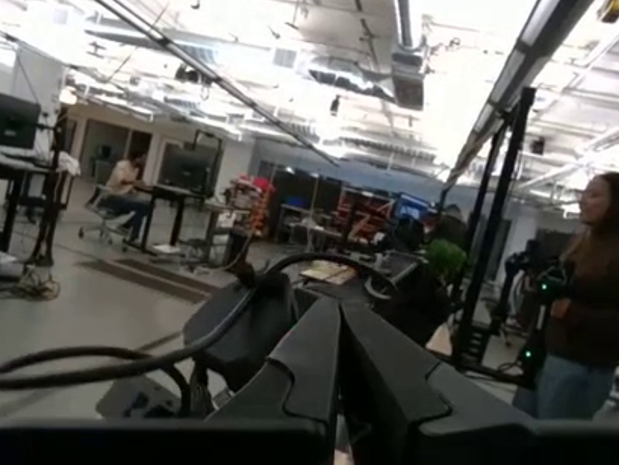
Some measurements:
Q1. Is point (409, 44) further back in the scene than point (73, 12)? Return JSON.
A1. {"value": false}

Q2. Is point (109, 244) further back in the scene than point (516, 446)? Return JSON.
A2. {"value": true}

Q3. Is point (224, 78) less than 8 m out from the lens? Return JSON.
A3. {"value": true}

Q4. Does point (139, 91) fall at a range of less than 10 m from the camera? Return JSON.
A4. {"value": true}

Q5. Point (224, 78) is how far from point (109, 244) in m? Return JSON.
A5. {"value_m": 2.36}

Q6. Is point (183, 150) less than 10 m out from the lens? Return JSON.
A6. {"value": true}

